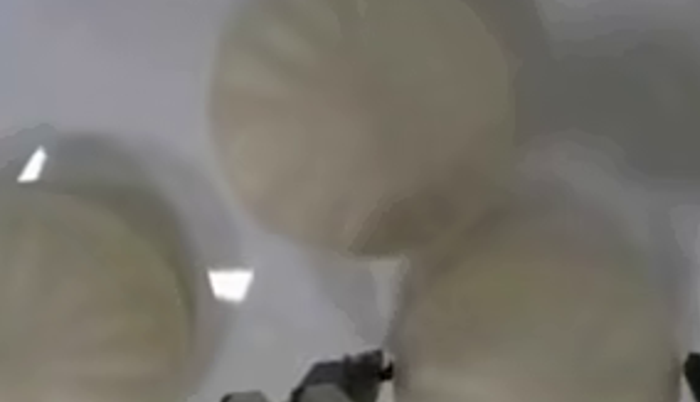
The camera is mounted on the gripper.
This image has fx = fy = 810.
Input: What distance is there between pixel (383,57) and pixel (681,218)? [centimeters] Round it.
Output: 10cm.
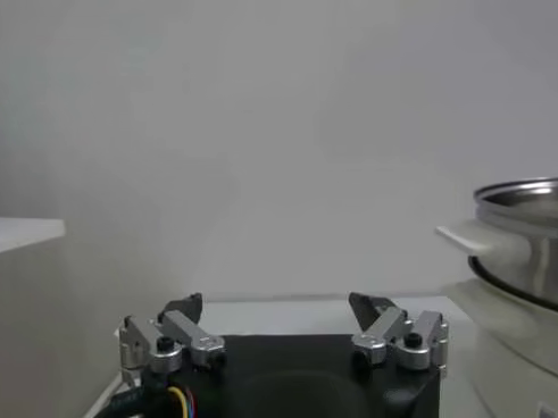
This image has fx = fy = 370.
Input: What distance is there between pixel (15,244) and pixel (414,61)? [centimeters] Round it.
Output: 62cm.
